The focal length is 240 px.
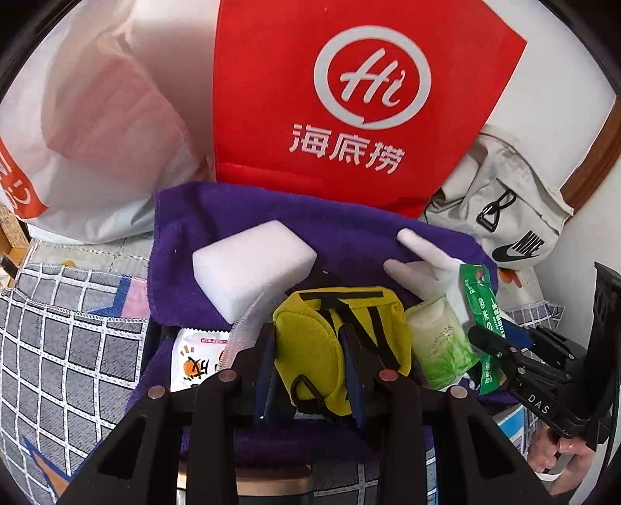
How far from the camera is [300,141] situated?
0.567 feet

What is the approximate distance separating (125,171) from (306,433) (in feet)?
0.74

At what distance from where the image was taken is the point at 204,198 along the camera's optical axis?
0.19 m

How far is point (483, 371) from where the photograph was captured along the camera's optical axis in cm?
15.5

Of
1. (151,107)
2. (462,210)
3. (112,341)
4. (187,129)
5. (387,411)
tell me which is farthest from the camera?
(462,210)

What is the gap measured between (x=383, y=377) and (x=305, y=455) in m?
0.09

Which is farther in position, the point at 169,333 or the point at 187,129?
the point at 187,129

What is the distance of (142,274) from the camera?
0.17 m

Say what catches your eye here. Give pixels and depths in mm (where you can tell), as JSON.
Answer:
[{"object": "white sponge block", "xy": [252, 264], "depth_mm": 156}, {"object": "white plastic bag", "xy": [88, 128]}, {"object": "orange-printed sachet", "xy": [193, 357], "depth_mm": 134}, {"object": "grey checked bedsheet", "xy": [58, 338]}, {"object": "purple towel", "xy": [349, 228], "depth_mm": 227}, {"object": "red paper bag", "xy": [349, 97], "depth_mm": 136}]

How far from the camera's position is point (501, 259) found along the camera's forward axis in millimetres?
270

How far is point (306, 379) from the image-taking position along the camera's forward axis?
0.362 feet

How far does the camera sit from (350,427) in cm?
14.4

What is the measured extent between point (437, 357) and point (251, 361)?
0.494ft

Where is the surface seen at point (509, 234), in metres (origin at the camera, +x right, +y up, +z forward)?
(0.273, 0.047, 0.233)

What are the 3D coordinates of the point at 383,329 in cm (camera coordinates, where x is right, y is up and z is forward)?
(4.9, -3.8, 14.6)

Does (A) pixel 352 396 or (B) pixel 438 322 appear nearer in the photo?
(A) pixel 352 396

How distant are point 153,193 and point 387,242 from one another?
228 mm

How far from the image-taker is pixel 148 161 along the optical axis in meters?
0.14
